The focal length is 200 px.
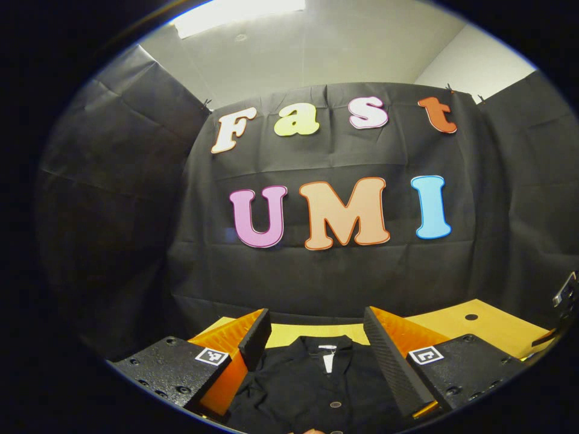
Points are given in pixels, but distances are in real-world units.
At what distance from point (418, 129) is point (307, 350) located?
3.332ft

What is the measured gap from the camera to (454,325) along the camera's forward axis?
34.1cm

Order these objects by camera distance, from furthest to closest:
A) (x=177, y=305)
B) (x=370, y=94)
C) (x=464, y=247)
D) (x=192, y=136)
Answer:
(x=192, y=136) → (x=177, y=305) → (x=370, y=94) → (x=464, y=247)

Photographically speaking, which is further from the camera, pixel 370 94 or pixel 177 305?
pixel 177 305

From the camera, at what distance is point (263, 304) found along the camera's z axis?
772 millimetres

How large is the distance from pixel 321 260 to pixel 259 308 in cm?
38.7

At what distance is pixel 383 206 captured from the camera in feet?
2.147

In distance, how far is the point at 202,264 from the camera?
0.877 meters

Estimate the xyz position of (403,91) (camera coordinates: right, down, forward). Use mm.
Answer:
(539, -737, 638)

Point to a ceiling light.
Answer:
(240, 12)

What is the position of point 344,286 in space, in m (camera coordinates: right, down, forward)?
(0.209, 0.309, 0.681)

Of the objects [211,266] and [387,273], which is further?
[211,266]

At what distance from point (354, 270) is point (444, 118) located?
2.914 feet

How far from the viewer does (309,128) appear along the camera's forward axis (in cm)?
80.8

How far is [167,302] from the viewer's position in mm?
769

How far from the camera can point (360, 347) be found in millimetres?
378

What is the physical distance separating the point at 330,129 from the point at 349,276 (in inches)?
28.42

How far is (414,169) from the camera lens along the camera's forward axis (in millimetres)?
616
